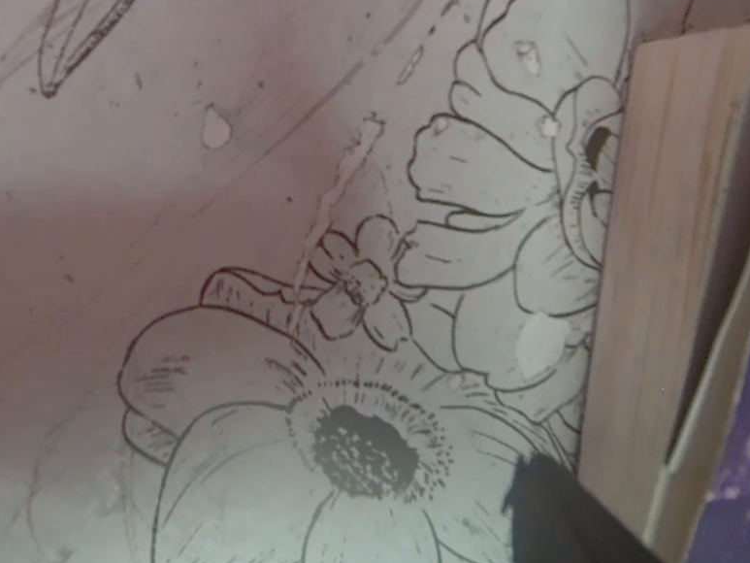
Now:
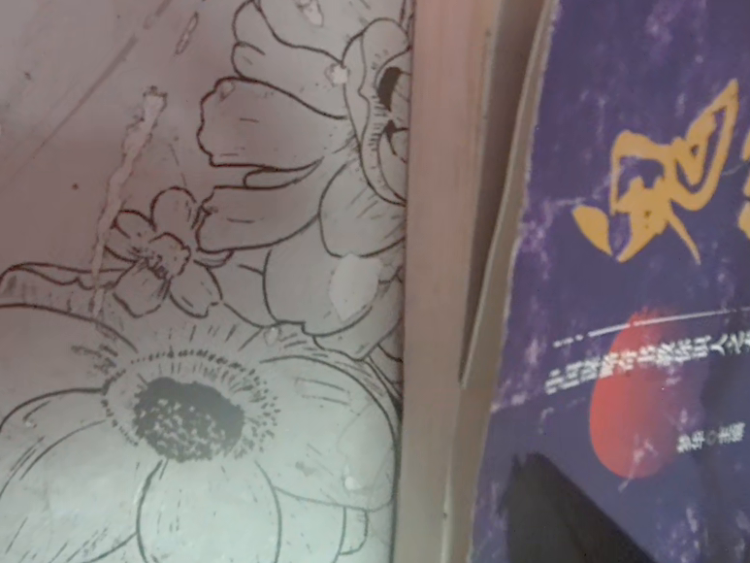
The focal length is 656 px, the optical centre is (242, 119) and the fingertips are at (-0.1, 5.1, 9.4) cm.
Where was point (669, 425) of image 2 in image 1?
out of view
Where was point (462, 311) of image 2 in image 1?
[677, 388]
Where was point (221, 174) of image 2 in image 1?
[425, 209]
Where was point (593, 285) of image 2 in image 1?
out of view
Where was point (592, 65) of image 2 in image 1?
out of view
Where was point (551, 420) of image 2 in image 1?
out of view
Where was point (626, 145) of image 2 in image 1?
out of view
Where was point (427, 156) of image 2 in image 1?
[636, 223]
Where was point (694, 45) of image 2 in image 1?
out of view
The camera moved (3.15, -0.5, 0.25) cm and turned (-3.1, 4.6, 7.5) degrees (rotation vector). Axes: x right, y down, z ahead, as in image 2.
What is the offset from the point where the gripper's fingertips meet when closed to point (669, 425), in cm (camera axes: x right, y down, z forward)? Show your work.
Same point in image 1: out of view, so can't triangulate
Estimated depth ≈ 14.6 cm
Right of the camera ≈ 9.6 cm
Down from the camera ≈ 6.4 cm
From the fingertips = (right, down, depth) − fingertips = (9.6, 6.4, 14.6) − (-0.1, 5.1, 9.4) = (9.7, 1.3, 5.2) cm
Between the fingers? no
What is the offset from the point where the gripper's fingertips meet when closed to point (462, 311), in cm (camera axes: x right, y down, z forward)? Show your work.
Same point in image 1: (677, 388)
Lens distortion: small
Corrected for the turn = (677, 388) rotated by (3.1, -4.6, -7.5) degrees = (625, 284)
Disparity in x = 625 − 462 = 163 px
Pixels from centre = 625 − 242 = 383 px
Depth = (focal length × move right − pixels from centre × move ahead) ÷ disparity = (656 × 3.15 − 383 × 0.25) ÷ 163 = (2066.4 − 95.75) ÷ 163 = 1970.65 ÷ 163 = 12.1 cm
Right of the camera ≈ 4.1 cm
Down from the camera ≈ 3.3 cm
From the fingertips = (right, down, depth) − fingertips = (4.1, 3.3, 12.1) − (-0.1, 5.1, 9.4) = (4.2, -1.8, 2.7) cm
Between the fingers? no
